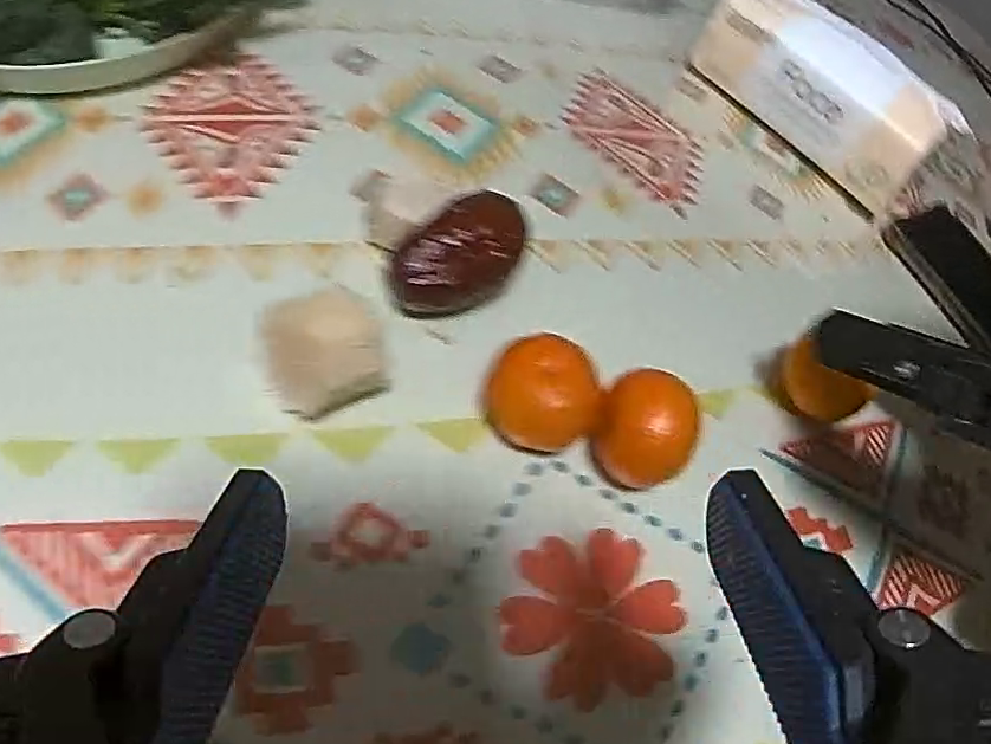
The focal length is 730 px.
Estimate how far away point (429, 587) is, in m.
0.18
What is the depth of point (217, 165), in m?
0.25
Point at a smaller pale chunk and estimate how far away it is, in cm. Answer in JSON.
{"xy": [325, 356], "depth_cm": 18.1}
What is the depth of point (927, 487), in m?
0.24
